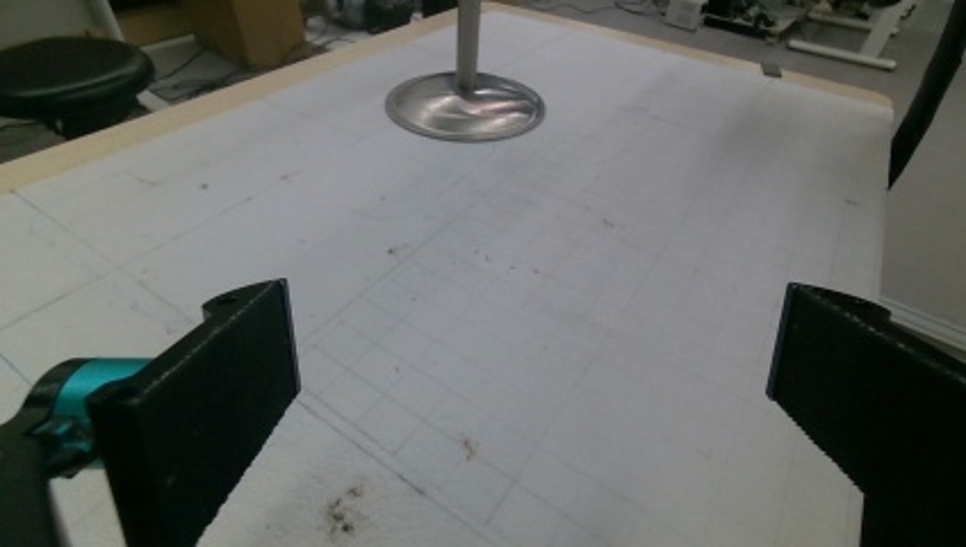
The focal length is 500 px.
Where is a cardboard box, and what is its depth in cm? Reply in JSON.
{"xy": [249, 28], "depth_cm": 194.7}
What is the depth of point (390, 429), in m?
0.22
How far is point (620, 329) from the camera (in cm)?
27.1
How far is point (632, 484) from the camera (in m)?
0.21
